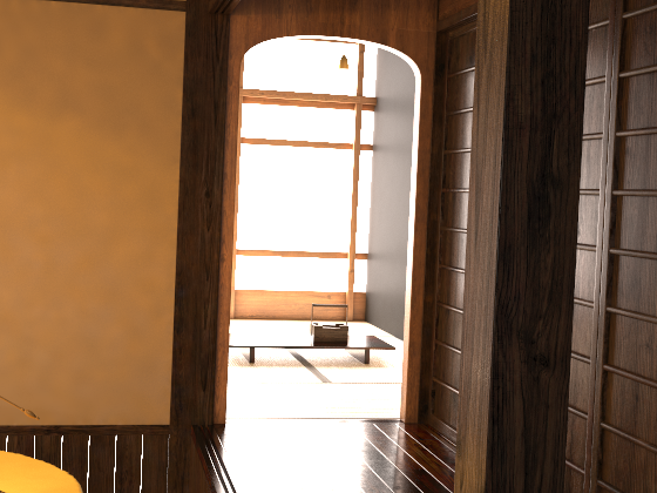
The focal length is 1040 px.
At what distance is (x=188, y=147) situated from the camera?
502 centimetres

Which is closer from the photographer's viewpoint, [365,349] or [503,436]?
[503,436]

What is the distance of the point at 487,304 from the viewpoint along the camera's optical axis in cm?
128

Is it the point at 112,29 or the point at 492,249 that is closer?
the point at 492,249

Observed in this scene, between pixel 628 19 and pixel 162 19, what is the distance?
2407 mm

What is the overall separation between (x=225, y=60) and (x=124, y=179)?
0.75m

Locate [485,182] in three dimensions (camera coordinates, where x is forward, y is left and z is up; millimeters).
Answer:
(1302, -196, 80)

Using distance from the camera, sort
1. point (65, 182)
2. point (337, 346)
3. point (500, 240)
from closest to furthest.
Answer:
1. point (500, 240)
2. point (65, 182)
3. point (337, 346)

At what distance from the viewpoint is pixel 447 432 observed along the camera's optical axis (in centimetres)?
505

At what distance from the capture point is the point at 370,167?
14034 millimetres

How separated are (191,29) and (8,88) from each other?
899mm

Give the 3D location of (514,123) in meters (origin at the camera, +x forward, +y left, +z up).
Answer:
(1.25, -0.22, 0.15)

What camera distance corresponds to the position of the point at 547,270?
50.1 inches

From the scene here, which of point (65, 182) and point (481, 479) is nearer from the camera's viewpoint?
point (481, 479)

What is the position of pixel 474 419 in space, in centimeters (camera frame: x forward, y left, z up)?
(131, -18, -22)

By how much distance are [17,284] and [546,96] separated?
4042mm

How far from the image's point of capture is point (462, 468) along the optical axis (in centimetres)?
135

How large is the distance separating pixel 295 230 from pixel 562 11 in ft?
41.1

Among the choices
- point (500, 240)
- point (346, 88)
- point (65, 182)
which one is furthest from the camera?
point (346, 88)

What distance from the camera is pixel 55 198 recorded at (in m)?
4.91

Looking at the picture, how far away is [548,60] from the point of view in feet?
4.13

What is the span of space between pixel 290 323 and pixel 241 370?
255 centimetres

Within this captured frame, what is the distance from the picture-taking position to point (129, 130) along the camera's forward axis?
16.3 ft
